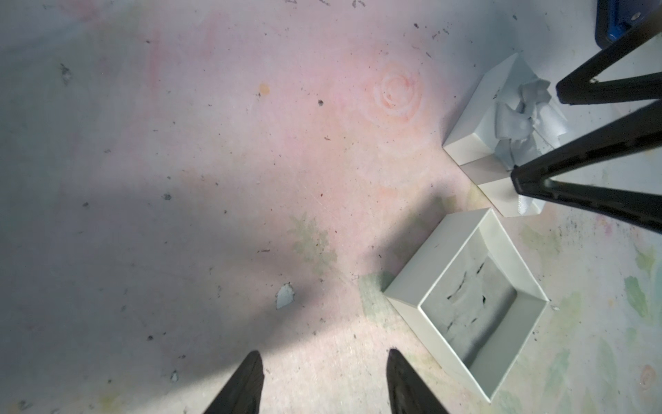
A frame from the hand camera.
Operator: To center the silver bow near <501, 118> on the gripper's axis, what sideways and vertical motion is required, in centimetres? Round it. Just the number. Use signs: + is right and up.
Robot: [10, 8]
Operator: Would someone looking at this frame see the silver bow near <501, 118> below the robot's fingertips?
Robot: no
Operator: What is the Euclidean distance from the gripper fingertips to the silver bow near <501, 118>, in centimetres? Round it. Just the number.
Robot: 15
